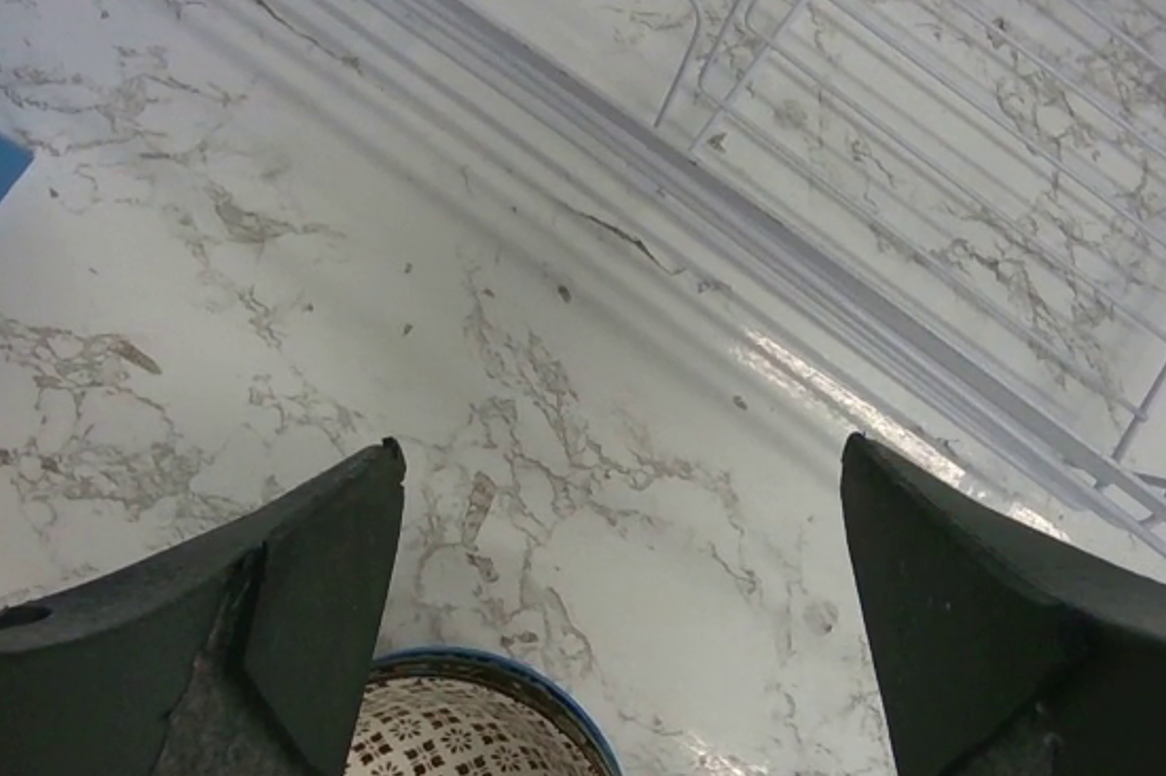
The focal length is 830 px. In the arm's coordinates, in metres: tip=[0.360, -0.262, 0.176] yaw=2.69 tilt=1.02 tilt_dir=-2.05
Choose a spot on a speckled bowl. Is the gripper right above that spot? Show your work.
Speckled bowl: at (475, 766)
Going straight down, the gripper lands at: (609, 468)
Error right in the image ≈ -0.043 m
Error up in the image ≈ -0.093 m
Image right, in the arm's axes = (cos(yaw), sin(yaw)) = (cos(2.69), sin(2.69)) = (-0.900, 0.436)
Image up, in the arm's axes = (-sin(yaw), cos(yaw)) = (-0.436, -0.900)
Move = error right × image right + error up × image up = -0.043 × (-0.900, 0.436) + (-0.093) × (-0.436, -0.900) = (0.079, 0.065) m
Goal = tip + move = (0.360, -0.262) + (0.079, 0.065) = (0.439, -0.197) m
Length of the move = √(0.079² + 0.065²) = 0.102 m
Lined up (within 0.02 m)? 0.102 ≥ 0.02, so no
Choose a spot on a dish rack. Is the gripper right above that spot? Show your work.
Dish rack: at (968, 91)
Going straight down, the gripper lands at: (609, 468)
Error right in the image ≈ 0.146 m
Error up in the image ≈ 0.151 m
Image right, in the arm's axes = (cos(yaw), sin(yaw)) = (cos(2.69), sin(2.69)) = (-0.900, 0.436)
Image up, in the arm's axes = (-sin(yaw), cos(yaw)) = (-0.436, -0.900)
Move = error right × image right + error up × image up = 0.146 × (-0.900, 0.436) + 0.151 × (-0.436, -0.900) = (-0.197, -0.072) m
Goal = tip + move = (0.360, -0.262) + (-0.197, -0.072) = (0.163, -0.334) m
Length of the move = √((-0.197)² + (-0.072)²) = 0.210 m
Lined up (within 0.02 m)? 0.210 ≥ 0.02, so no
